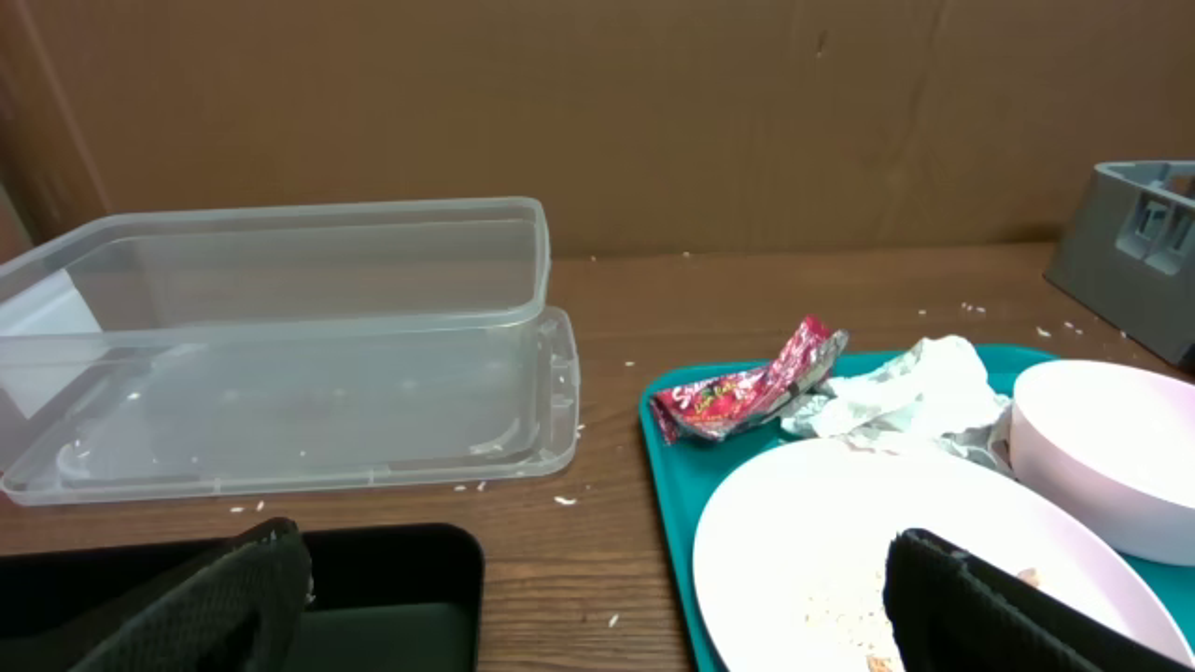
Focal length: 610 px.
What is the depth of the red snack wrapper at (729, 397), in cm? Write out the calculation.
True size ≈ 13.5 cm
Opposite edges: (661, 433), (847, 337)
Size in pixels = √((847 - 661)² + (433 - 337)²) = 209 px
Depth = focal length × true size / size in pixels = 610 × 13.5 / 209 = 39.4 cm
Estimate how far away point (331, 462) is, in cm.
35.2
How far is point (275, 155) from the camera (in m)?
0.55
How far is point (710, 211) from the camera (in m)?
0.60
